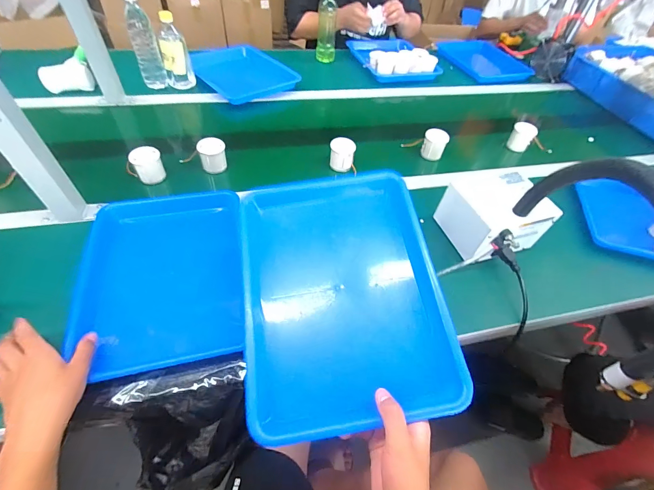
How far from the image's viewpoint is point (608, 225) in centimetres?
68.2

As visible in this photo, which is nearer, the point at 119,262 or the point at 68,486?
the point at 119,262

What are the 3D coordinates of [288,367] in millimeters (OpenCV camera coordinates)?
(-47, 151, 395)

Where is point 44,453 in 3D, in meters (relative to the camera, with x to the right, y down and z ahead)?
(-0.291, 0.215, 0.330)

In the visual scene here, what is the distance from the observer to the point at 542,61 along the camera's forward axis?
1187mm

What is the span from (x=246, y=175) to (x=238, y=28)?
213.8 cm

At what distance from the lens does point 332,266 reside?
0.478 meters

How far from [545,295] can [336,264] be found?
0.723 meters

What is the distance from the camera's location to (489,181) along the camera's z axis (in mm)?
642

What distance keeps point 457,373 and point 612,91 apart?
1.286m

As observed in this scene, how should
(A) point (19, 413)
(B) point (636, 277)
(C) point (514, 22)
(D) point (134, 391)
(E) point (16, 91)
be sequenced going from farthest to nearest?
(C) point (514, 22)
(E) point (16, 91)
(B) point (636, 277)
(D) point (134, 391)
(A) point (19, 413)

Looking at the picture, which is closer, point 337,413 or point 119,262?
point 337,413

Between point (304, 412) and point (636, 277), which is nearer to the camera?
point (304, 412)

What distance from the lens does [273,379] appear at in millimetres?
381

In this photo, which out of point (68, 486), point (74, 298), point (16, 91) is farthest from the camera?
point (16, 91)

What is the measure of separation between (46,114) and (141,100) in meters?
0.225

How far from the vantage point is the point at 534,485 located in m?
0.965

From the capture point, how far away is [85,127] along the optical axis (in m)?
0.842

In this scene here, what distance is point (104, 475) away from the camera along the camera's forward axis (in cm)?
93.5

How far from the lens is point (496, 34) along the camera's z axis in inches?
56.33

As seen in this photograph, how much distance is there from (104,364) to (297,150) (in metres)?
0.574

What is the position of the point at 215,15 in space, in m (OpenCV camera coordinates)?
(-0.768, -1.580, 2.201)

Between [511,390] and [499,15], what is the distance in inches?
66.21
